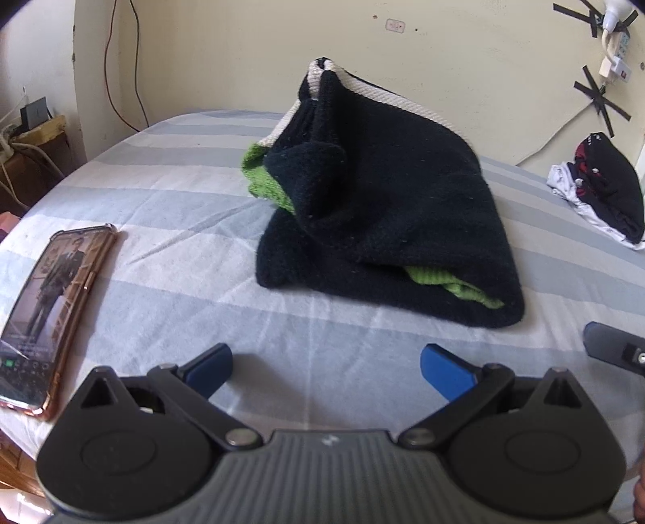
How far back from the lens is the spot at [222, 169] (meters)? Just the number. 0.303
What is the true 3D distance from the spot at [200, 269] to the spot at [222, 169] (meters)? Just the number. 0.161
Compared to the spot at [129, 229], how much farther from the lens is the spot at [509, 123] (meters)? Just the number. 0.278
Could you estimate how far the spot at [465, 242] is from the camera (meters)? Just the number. 0.160
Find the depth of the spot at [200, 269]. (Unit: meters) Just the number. 0.191
